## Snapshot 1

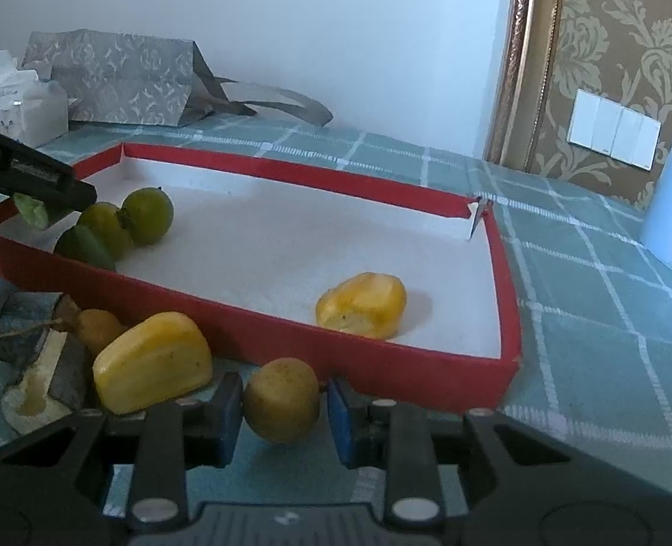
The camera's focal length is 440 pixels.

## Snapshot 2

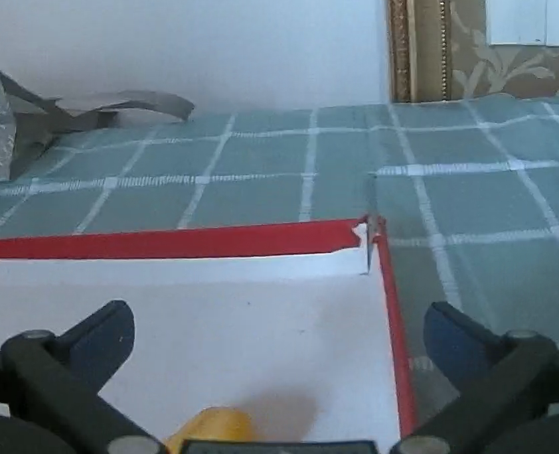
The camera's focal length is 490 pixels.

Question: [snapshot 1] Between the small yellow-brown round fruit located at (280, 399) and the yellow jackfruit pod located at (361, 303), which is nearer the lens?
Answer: The small yellow-brown round fruit.

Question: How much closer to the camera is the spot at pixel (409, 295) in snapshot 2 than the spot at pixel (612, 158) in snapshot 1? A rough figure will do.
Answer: 36 centimeters.

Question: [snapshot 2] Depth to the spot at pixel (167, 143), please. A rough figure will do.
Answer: 52 centimeters.

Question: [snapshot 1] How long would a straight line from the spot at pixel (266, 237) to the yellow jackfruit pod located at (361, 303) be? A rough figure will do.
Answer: 11 centimeters.

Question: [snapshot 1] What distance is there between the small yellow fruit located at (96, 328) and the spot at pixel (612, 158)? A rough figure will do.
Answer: 78 centimeters.

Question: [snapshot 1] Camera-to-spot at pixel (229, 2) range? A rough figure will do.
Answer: 72 centimeters.

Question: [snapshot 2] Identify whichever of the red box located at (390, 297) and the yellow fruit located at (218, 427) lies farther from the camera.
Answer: The red box.

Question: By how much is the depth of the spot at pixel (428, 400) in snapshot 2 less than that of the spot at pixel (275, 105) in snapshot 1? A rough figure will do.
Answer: 40 centimeters.

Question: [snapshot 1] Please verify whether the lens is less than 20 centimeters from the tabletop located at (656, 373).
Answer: No.

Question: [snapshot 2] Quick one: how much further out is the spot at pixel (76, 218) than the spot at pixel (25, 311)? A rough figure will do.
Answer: 11 centimeters.

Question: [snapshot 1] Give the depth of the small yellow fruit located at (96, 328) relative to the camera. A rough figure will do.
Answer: 17 centimeters.

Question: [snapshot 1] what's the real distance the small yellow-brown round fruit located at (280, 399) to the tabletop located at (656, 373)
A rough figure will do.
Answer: 26 centimeters.

